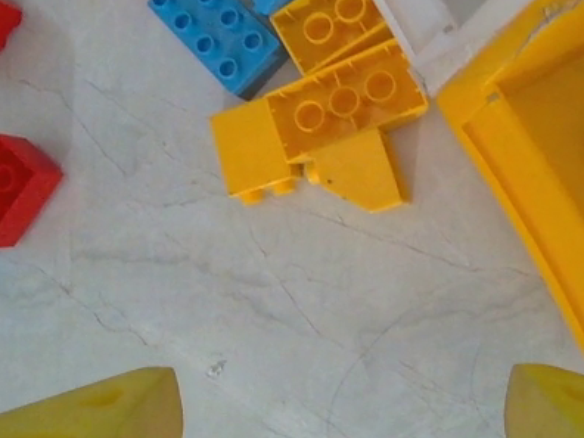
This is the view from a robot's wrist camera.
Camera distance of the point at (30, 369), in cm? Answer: 31.2 centimetres
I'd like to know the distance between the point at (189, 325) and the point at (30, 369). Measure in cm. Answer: 9.4 centimetres
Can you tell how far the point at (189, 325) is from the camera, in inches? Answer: 11.2 inches
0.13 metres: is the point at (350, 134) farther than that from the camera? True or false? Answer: True
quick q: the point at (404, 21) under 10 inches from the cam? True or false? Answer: True
